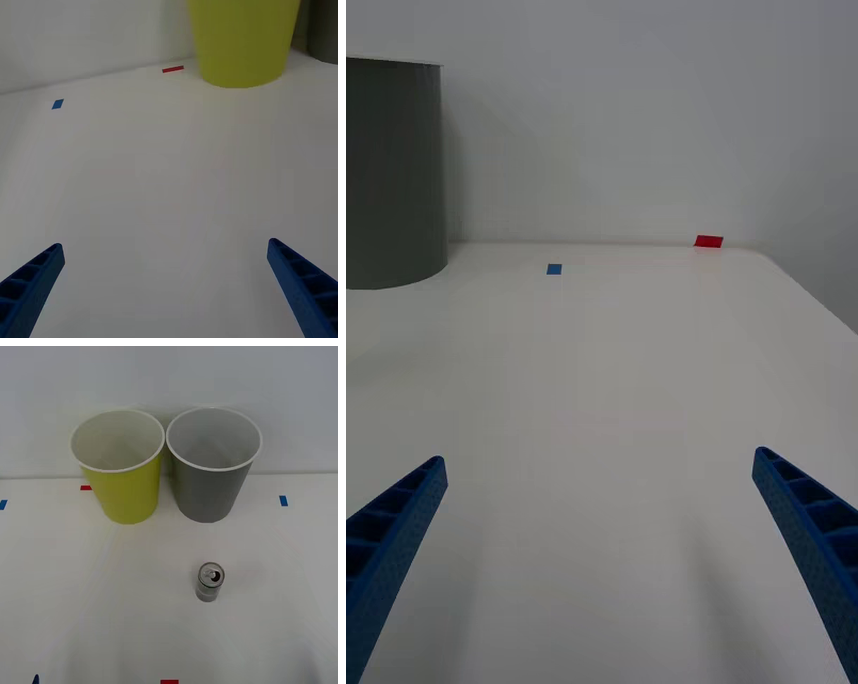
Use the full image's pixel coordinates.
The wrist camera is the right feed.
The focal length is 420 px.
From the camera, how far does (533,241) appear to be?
65.8cm

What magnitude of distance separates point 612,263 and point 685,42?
0.29 meters

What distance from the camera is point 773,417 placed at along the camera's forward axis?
0.33 m

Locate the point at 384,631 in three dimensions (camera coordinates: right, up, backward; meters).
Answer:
(-0.097, -0.130, -0.188)

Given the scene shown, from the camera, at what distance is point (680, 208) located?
2.124 feet

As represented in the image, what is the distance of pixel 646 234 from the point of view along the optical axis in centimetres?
66.7

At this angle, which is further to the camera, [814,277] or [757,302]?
[814,277]

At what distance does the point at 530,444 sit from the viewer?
292 mm

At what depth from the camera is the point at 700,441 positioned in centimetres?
30.4

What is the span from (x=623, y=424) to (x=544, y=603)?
13.8 centimetres

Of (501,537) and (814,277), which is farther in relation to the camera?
(814,277)

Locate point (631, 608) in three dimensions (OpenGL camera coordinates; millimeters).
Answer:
(16, -128, -202)

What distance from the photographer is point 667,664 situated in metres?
0.18

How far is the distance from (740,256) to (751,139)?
0.17m

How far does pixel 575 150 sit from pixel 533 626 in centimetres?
56.7

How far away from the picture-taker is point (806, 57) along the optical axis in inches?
21.59

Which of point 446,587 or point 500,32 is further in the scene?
point 500,32
